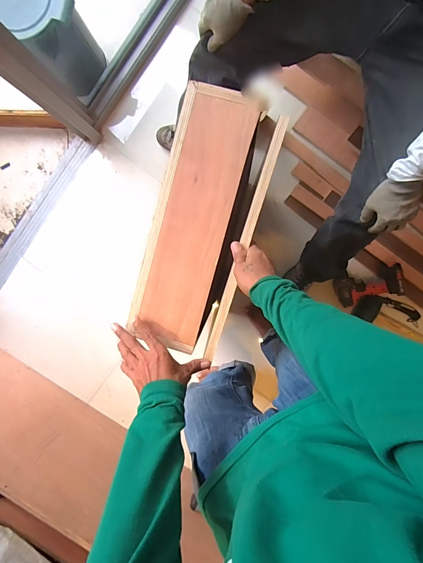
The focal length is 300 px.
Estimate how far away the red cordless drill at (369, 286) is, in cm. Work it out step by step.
Opposite edges: (336, 296), (403, 278)
Real size ≈ 26.3 cm
Size in pixels = √((403 - 336)² + (296 - 278)²) = 69 px
Distance from the camera = focal length · real size / size in pixels = 300 · 26.3 / 69 = 114.3 cm
